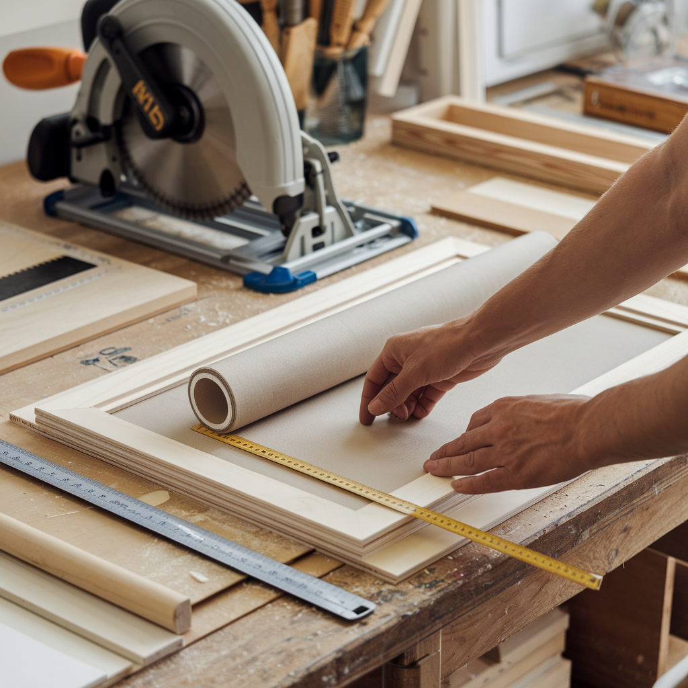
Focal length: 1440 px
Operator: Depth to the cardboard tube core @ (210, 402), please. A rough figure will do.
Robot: 66 in.
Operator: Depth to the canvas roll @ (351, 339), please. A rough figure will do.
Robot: 69 in.
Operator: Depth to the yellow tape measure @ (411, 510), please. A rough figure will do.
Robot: 59 in.
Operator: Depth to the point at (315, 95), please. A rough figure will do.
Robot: 103 in.
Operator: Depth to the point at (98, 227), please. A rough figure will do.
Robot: 91 in.
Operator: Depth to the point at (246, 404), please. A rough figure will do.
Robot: 64 in.
